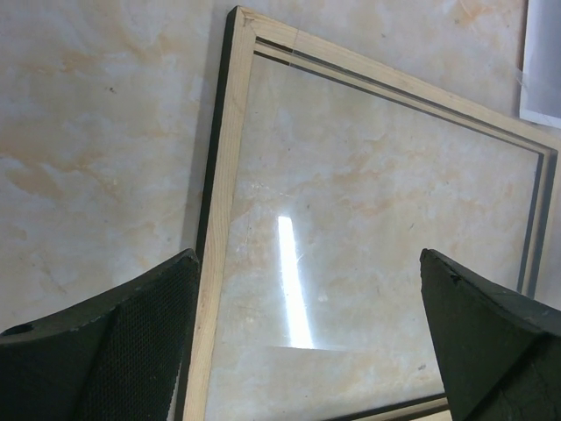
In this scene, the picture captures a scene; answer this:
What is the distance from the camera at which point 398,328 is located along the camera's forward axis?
372mm

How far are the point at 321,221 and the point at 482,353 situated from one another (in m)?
0.226

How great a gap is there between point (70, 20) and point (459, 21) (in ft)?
1.115

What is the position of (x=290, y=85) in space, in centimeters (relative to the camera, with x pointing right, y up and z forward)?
(0.8, 9.5, 28.8)

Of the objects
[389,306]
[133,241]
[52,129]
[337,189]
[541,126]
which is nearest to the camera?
[52,129]

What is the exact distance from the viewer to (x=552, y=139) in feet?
1.414

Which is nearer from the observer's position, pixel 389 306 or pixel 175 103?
pixel 175 103

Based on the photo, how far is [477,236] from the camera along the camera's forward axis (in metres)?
0.414

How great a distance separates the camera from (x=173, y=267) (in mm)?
125

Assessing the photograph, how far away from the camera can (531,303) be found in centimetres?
8.8

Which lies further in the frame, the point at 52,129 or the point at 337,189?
the point at 337,189

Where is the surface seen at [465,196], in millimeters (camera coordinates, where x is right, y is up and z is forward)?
(201, 15, 396)

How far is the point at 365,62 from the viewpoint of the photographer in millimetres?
295

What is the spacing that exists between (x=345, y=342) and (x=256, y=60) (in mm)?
251

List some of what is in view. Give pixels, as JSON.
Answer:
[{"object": "clear pane", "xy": [352, 219]}]

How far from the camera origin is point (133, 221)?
25.0 centimetres

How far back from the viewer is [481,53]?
15.10 inches

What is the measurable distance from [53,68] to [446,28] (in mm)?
335
